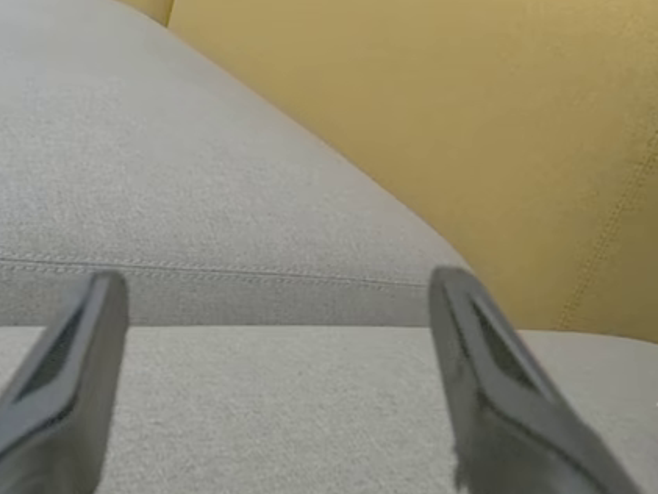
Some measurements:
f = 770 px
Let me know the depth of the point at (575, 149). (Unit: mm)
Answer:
711 millimetres
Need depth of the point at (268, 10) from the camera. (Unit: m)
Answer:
1.190 metres
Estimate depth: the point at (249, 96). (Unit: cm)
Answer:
96.2 centimetres
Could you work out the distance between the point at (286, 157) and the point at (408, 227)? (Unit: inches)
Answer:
5.3 inches
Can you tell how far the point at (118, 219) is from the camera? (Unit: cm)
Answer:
51.0 centimetres
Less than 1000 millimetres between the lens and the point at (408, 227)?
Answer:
Yep
